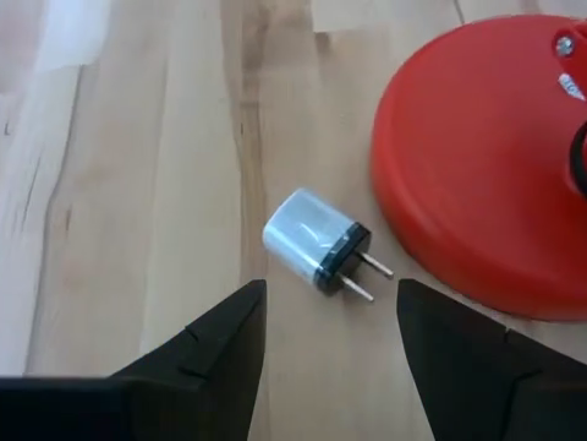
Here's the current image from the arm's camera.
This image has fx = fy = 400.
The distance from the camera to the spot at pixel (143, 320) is 17 cm.
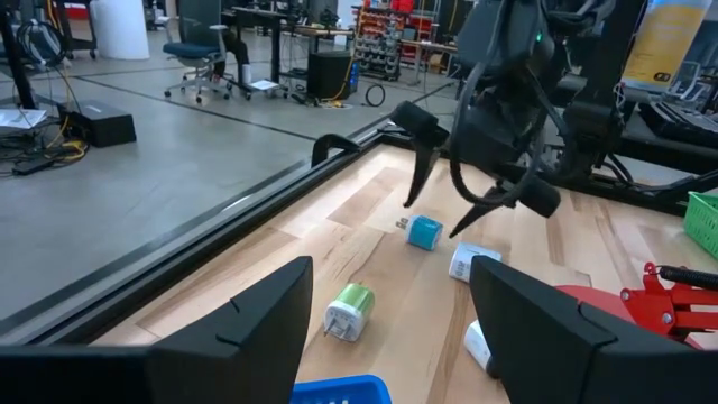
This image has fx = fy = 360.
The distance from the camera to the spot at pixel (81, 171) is 221 cm.
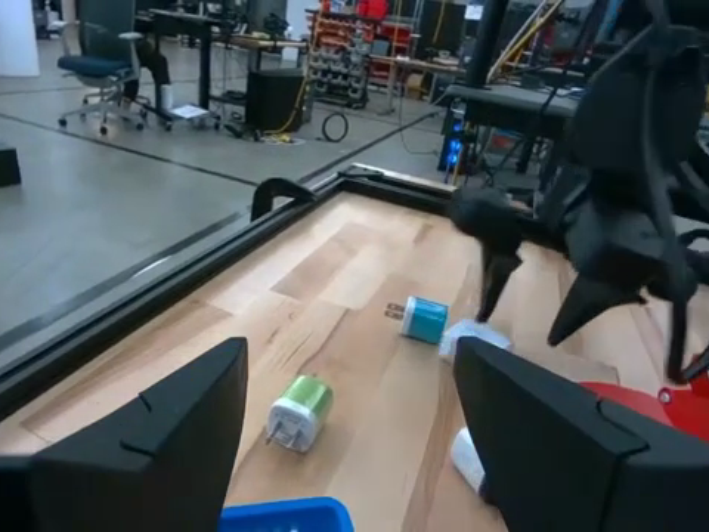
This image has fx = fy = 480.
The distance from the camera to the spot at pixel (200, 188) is 291 cm.
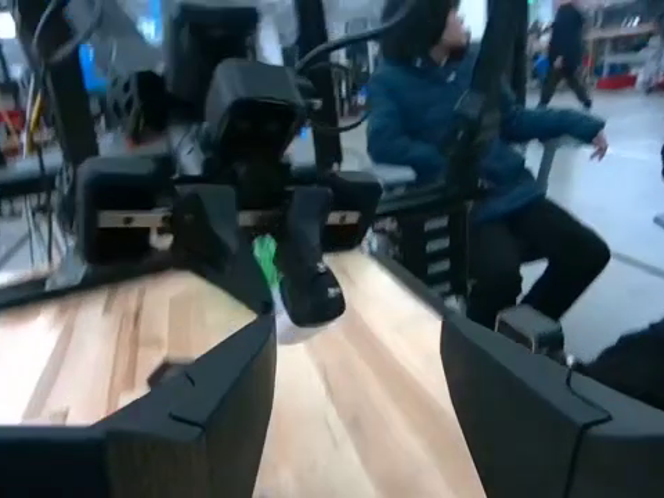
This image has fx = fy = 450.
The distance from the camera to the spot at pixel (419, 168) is 127 cm.
